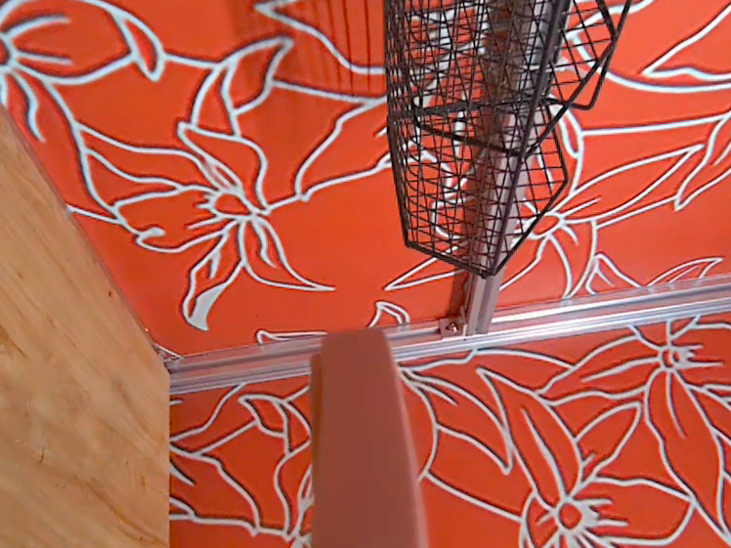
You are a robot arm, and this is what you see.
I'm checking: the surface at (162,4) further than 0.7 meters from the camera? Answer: Nope.
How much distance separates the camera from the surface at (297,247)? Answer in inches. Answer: Around 27.5 inches.
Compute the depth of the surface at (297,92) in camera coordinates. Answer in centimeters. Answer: 54.4 centimeters, roughly.
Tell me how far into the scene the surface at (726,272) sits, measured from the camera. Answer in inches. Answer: Roughly 34.4 inches from the viewpoint.
